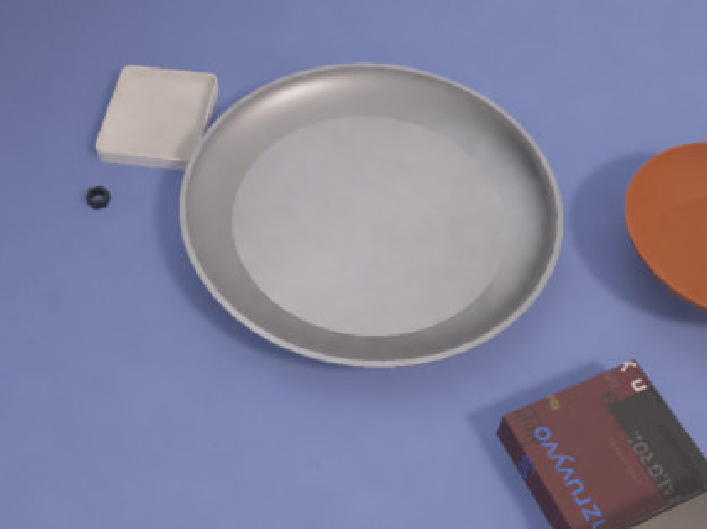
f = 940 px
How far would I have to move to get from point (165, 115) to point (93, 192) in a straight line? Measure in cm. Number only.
8
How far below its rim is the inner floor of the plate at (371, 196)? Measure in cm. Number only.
2
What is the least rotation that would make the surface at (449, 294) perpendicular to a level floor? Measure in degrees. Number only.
90
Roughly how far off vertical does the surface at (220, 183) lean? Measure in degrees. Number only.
64
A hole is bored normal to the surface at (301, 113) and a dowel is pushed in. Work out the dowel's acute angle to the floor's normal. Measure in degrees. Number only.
25
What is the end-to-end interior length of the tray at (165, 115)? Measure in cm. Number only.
8
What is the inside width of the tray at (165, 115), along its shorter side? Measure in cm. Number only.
6
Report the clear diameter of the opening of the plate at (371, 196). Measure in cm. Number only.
22
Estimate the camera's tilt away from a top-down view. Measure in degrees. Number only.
34
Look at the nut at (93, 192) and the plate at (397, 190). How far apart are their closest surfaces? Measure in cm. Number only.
5
